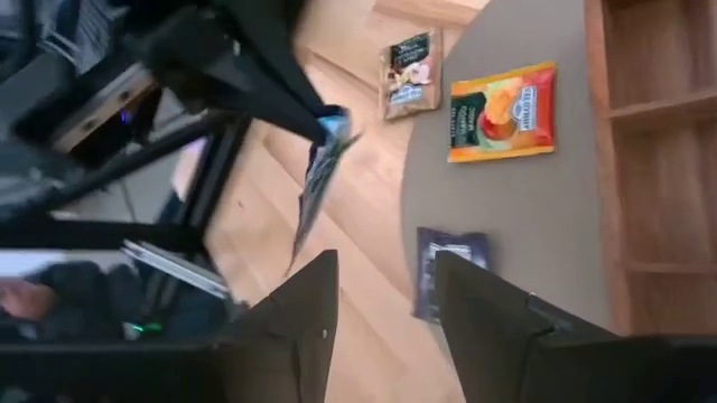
[request] how far the orange sachet seen at x=503, y=114 from gripper fingers
No need to be exact.
[reply] 201 millimeters
